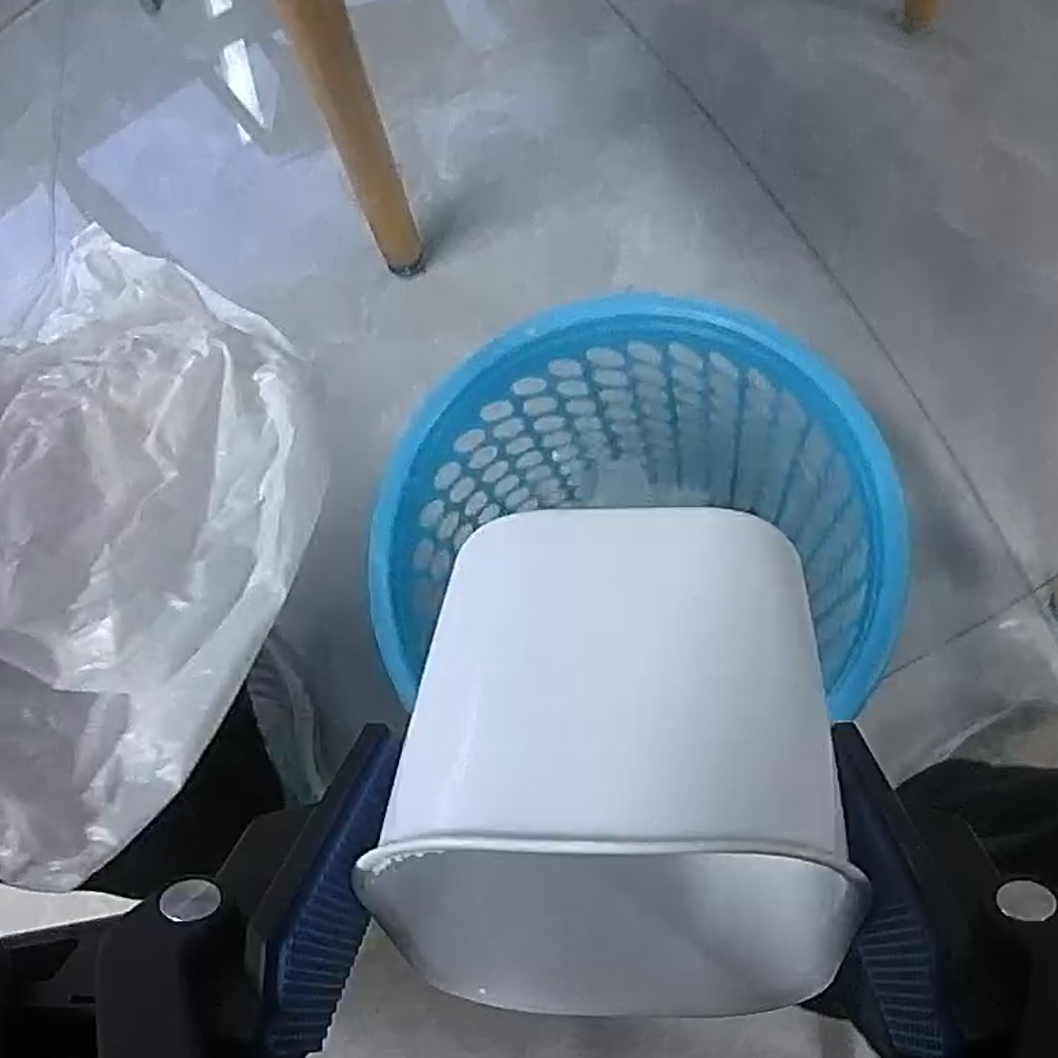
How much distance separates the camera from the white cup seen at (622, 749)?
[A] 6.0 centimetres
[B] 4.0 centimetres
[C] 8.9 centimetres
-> C
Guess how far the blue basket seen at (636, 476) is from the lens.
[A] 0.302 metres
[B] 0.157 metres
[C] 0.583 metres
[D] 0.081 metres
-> C
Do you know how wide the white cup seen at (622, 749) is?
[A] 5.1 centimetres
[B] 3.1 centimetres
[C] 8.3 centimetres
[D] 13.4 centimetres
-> A
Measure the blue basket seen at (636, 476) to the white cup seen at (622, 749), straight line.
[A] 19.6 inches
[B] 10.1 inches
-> A
